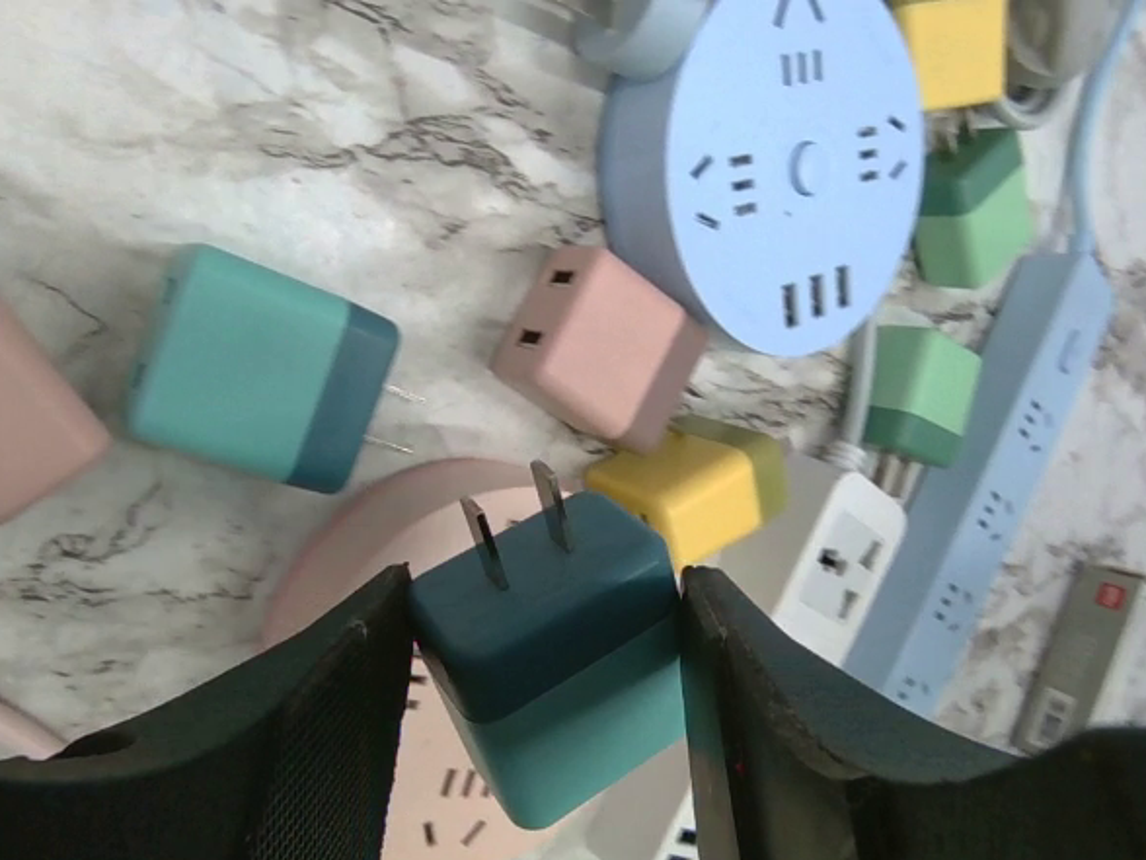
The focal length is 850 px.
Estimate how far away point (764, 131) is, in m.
0.227
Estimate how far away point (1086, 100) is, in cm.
36.4
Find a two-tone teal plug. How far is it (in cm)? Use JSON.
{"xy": [542, 613], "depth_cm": 12.7}
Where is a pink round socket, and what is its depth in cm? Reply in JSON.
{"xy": [451, 833], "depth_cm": 22.0}
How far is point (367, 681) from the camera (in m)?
0.107
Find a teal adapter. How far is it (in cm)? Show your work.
Pixel: (262, 369)
Endpoints: (150, 334), (373, 412)
Size in pixels = sqrt((373 - 150)**2 + (412 - 334)**2) = 236 px
Actual size ~ 4.5 cm
Distance = focal length * actual size / size in pixels = 850 * 4.5 / 236 = 16.2 cm
